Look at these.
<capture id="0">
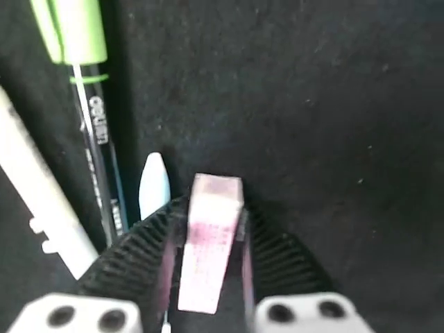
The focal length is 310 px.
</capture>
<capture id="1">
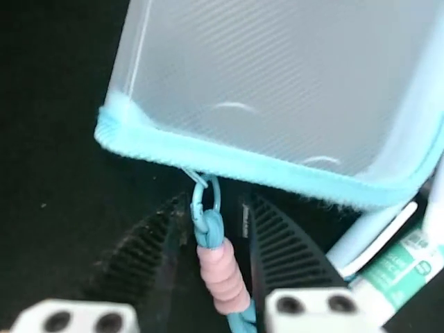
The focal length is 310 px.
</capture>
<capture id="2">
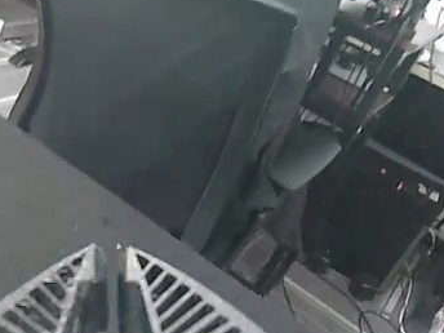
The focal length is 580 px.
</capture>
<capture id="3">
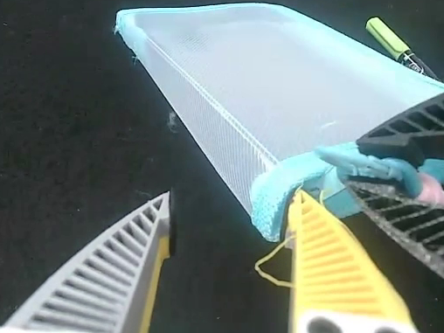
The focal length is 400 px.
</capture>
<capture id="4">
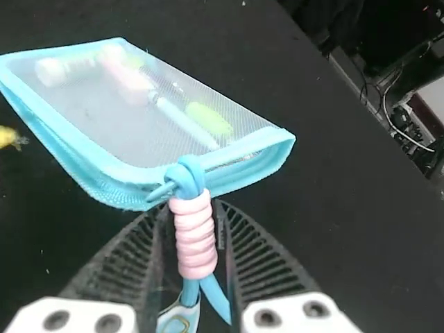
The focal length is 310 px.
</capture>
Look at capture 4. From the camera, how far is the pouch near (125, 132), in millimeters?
199

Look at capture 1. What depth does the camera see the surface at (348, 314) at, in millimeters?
75

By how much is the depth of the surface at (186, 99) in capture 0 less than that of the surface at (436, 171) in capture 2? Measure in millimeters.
1358

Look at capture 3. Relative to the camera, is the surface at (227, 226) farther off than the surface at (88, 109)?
No.

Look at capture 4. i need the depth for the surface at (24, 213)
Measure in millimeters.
255

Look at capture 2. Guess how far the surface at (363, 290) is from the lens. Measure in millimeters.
1612

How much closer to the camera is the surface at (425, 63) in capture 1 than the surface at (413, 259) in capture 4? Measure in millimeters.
238

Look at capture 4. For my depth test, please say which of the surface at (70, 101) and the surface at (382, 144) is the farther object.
surface at (382, 144)

